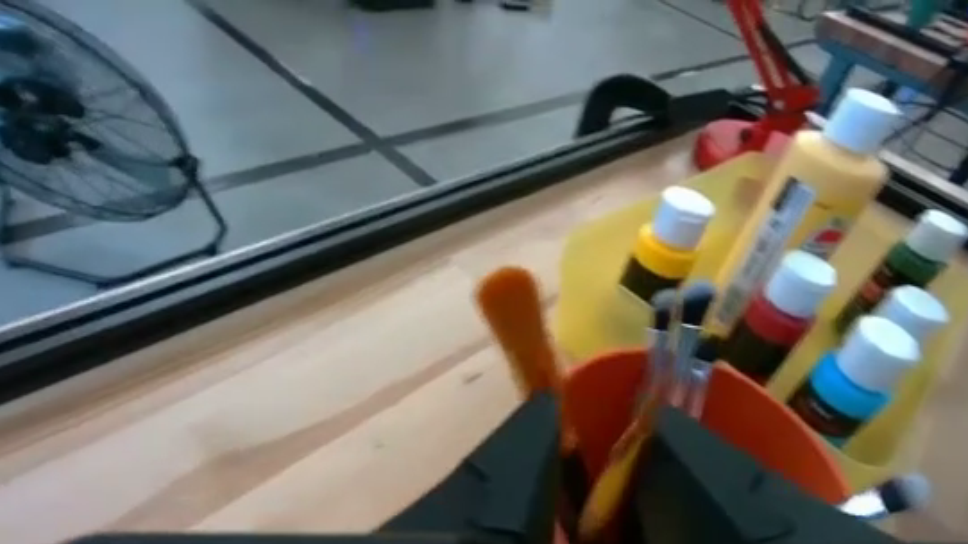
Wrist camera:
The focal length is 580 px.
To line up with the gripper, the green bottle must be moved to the left in this image.
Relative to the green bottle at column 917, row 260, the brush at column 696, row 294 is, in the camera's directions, 19.6 cm left, 3.4 cm down and 21.0 cm back.
